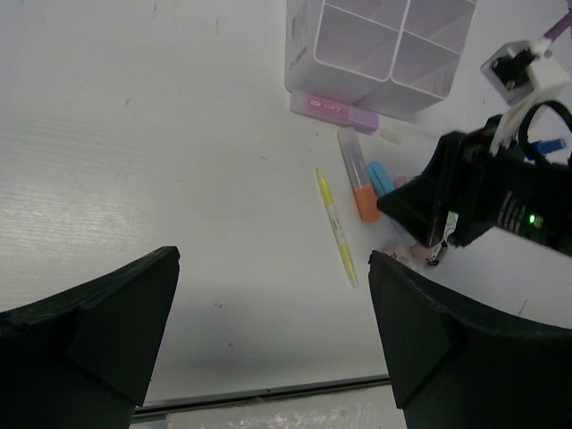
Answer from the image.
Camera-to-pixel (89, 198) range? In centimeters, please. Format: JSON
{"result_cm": 30.6}
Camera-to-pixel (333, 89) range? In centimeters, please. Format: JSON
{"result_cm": 39.5}
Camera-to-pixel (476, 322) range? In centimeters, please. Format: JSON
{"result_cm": 7.3}
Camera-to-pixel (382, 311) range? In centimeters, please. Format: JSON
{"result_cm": 12.7}
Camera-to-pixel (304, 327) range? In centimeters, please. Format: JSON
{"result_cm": 37.8}
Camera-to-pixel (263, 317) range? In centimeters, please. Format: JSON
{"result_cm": 36.0}
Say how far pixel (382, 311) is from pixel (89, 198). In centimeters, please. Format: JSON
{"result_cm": 27.8}
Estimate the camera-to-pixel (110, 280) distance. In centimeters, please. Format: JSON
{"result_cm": 10.3}
